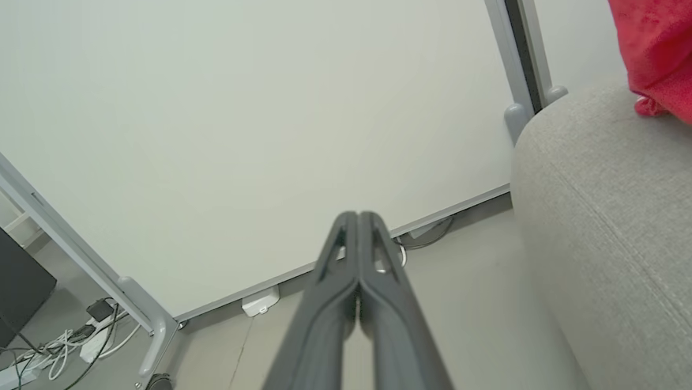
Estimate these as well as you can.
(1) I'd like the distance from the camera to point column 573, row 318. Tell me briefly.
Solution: 13.5 in.
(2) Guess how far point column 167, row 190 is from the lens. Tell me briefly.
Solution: Close to 32.2 in.
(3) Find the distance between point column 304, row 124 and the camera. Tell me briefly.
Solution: Maybe 29.3 in.
